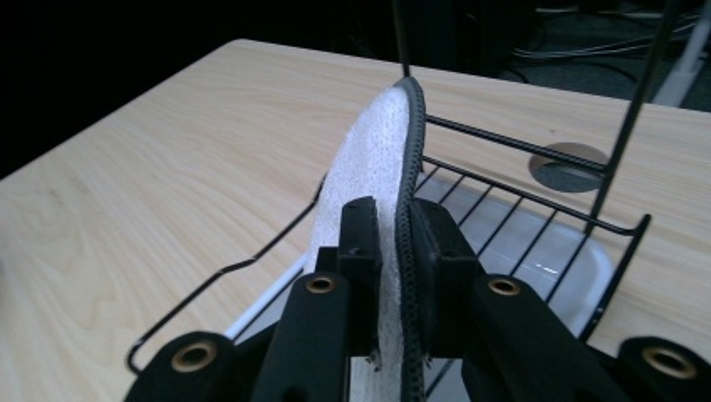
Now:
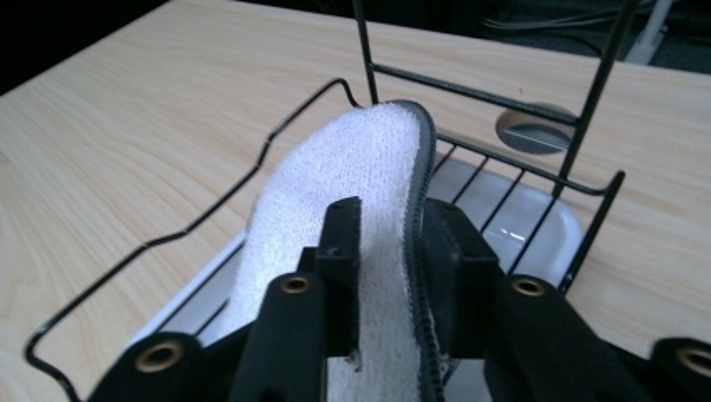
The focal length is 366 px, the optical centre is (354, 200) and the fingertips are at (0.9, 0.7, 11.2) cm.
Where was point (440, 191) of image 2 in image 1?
[477, 226]
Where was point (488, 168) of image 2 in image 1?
[523, 206]
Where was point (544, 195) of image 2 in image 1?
[576, 232]
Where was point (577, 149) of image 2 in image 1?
[608, 190]
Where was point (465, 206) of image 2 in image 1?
[501, 242]
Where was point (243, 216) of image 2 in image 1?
[298, 248]
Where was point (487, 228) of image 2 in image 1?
[522, 262]
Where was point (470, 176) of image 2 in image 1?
[506, 214]
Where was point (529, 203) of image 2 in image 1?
[562, 240]
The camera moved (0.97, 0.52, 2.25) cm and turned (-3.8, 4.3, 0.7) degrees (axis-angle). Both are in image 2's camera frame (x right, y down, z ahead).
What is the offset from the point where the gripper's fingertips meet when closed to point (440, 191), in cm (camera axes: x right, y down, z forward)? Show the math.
Same point in image 1: (477, 226)
Lens distortion: small
Without the rotation = (477, 226) rotated by (3.8, -4.3, -0.7) degrees = (447, 200)
Shift in y = 200 - 191 = 9 px, too small to triangulate
Estimated depth ≈ 18.9 cm
Right of the camera = (x - centre x) × depth / focal length = (440 - 354) × 18.9 / 366 = 4.4 cm
Down from the camera = (y - centre y) × depth / focal length = (191 - 200) × 18.9 / 366 = -0.5 cm
From the fingertips = (right, down, depth) - fingertips = (4.4, -0.5, 18.9) - (0.9, 0.7, 11.2) = (3.5, -1.2, 7.7) cm
Would the fingertips close on that exact spot? no
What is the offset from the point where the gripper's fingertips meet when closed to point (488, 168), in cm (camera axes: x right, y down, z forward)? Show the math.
Same point in image 1: (523, 206)
Lens distortion: small, but the parallax is too slight for a reliable depth
Estimated depth ≈ 19.7 cm
Right of the camera = (x - centre x) × depth / focal length = (488 - 354) × 19.7 / 366 = 7.2 cm
Down from the camera = (y - centre y) × depth / focal length = (168 - 200) × 19.7 / 366 = -1.7 cm
From the fingertips = (right, down, depth) - fingertips = (7.2, -1.7, 19.7) - (0.9, 0.7, 11.2) = (6.3, -2.4, 8.5) cm
Would the fingertips close on that exact spot? no
